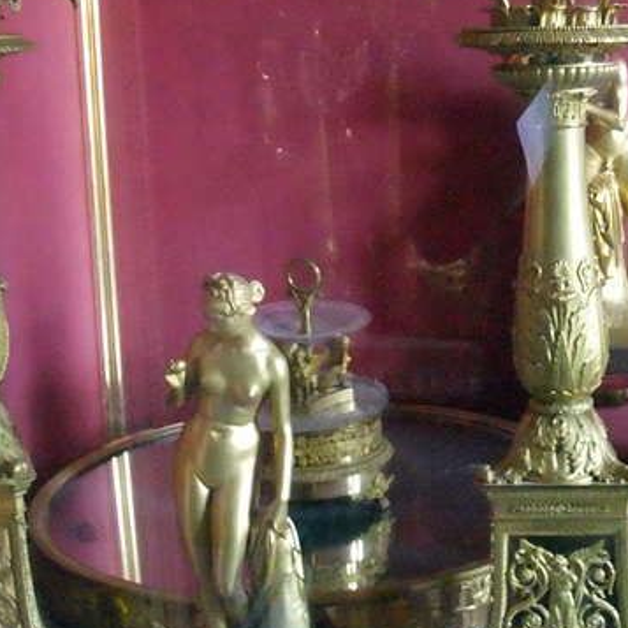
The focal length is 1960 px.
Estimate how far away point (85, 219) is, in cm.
165.5
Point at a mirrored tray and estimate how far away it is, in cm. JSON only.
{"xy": [343, 539], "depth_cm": 156.3}
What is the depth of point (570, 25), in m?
1.318
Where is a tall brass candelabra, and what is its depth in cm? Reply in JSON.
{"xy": [560, 67], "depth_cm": 132.4}
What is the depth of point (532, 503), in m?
1.349
